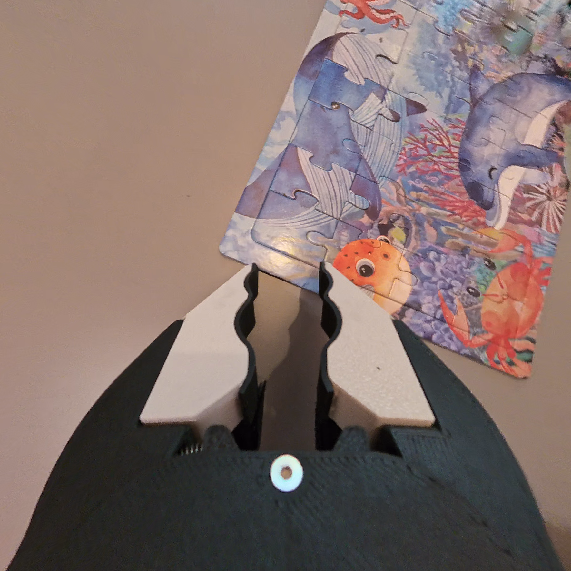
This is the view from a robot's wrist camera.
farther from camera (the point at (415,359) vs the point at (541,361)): The point at (541,361).
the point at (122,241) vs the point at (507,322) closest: The point at (122,241).
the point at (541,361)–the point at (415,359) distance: 6.6 inches.
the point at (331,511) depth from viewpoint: 1.7 inches.
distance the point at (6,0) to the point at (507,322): 14.2 inches.
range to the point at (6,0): 6.1 inches.
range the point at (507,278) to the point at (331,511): 8.0 inches.
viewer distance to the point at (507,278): 7.0 inches.
